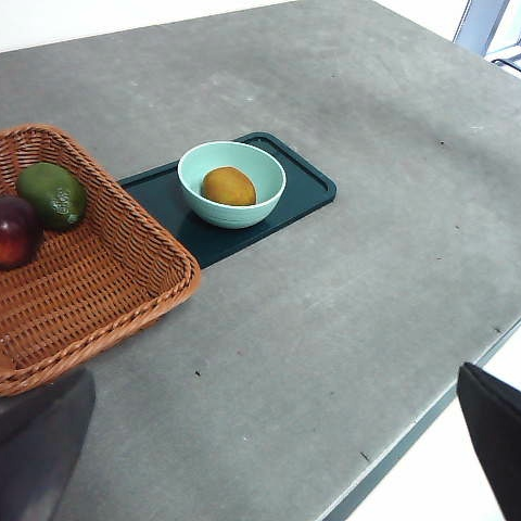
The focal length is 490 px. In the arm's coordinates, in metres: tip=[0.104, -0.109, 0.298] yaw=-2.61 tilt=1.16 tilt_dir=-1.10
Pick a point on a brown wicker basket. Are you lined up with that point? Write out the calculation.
Brown wicker basket: pixel (43, 272)
Going straight down, the gripper lands: below the image
Gap right in the image ≈ -0.192 m
Gap up in the image ≈ 0.263 m
Image right, in the arm's axes = (cos(yaw), sin(yaw)) = (cos(-2.61), sin(-2.61)) = (-0.862, -0.507)
Image up, in the arm's axes = (-sin(yaw), cos(yaw)) = (0.507, -0.862)
Move = gap right × image right + gap up × image up = -0.192 × (-0.862, -0.507) + 0.263 × (0.507, -0.862) = (0.299, -0.129) m
Target = tip + move = (0.104, -0.109) + (0.299, -0.129) = (0.403, -0.238) m
Distance to move = √(0.299² + (-0.129)²) = 0.326 m
Lined up (within 0.02 m)? 0.326 ≥ 0.02, so no
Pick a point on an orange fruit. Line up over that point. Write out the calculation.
Orange fruit: pixel (229, 185)
Going straight down, the gripper lands: below the image
Gap right in the image ≈ -0.027 m
Gap up in the image ≈ 0.382 m
Image right, in the arm's axes = (cos(yaw), sin(yaw)) = (cos(-2.61), sin(-2.61)) = (-0.862, -0.507)
Image up, in the arm's axes = (-sin(yaw), cos(yaw)) = (0.507, -0.862)
Move = gap right × image right + gap up × image up = -0.027 × (-0.862, -0.507) + 0.382 × (0.507, -0.862) = (0.217, -0.316) m
Target = tip + move = (0.104, -0.109) + (0.217, -0.316) = (0.321, -0.425) m
Distance to move = √(0.217² + (-0.316)²) = 0.383 m
Lined up before moving (within 0.02 m)? 0.383 ≥ 0.02, so no
